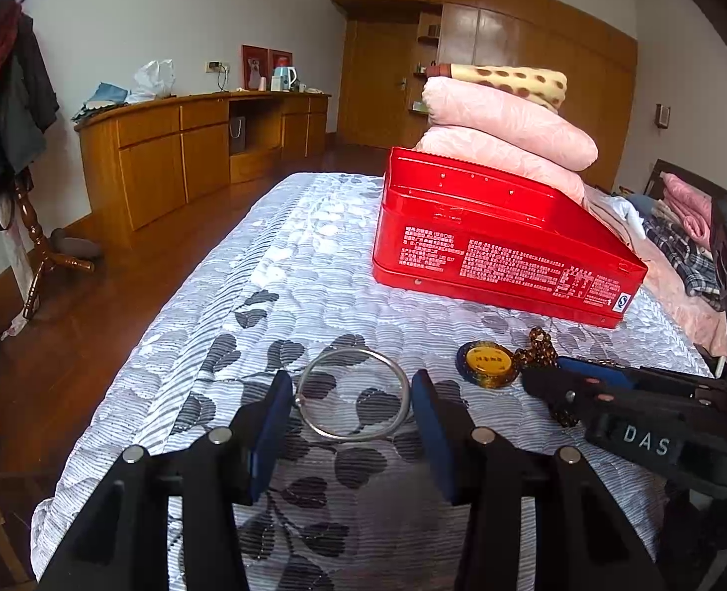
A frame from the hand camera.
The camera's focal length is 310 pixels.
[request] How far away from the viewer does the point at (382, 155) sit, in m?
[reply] 3.193 meters.
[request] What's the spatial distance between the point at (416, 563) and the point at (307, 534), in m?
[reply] 0.042 meters.
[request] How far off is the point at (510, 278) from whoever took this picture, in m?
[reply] 0.203 meters.
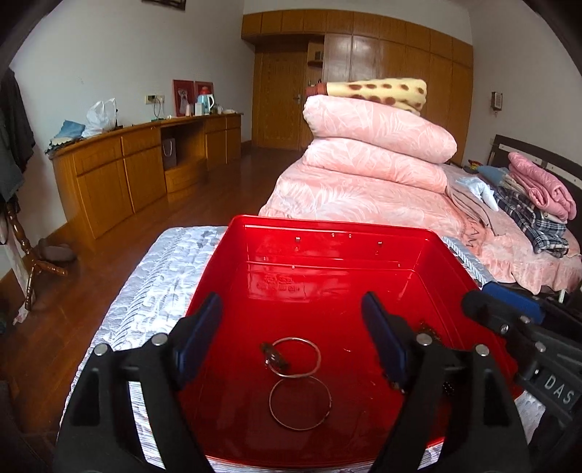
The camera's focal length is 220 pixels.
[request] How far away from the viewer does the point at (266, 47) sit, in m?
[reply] 2.870 meters.
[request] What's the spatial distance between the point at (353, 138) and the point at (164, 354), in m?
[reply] 0.897 meters.
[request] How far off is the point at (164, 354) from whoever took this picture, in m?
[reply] 0.062 meters.
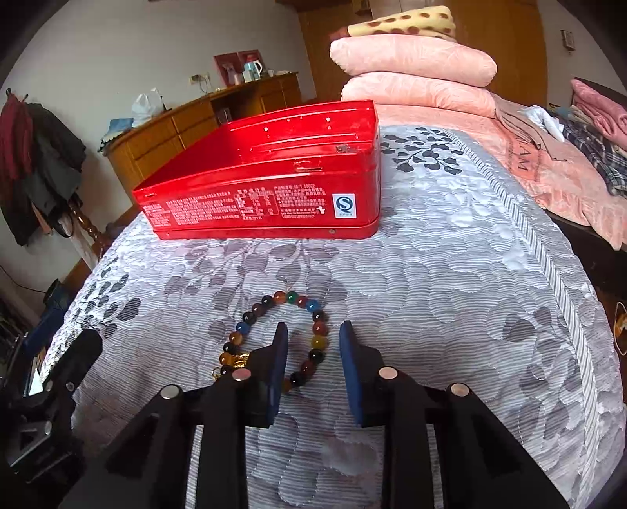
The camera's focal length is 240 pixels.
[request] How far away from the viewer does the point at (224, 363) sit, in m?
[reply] 0.118 meters.
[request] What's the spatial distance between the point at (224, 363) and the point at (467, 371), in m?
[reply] 0.128 meters.
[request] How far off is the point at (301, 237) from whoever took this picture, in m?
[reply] 0.188 meters.
